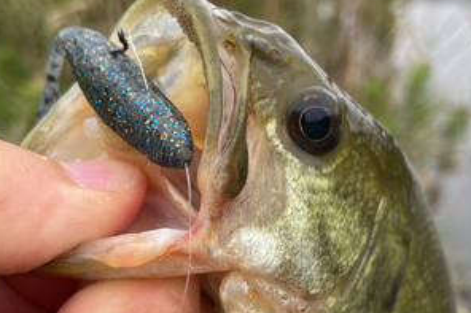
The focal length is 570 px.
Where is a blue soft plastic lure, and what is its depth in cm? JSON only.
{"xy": [120, 96], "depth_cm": 9.1}
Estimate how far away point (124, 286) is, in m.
0.101
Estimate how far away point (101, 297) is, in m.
0.100
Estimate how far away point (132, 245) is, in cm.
9.2
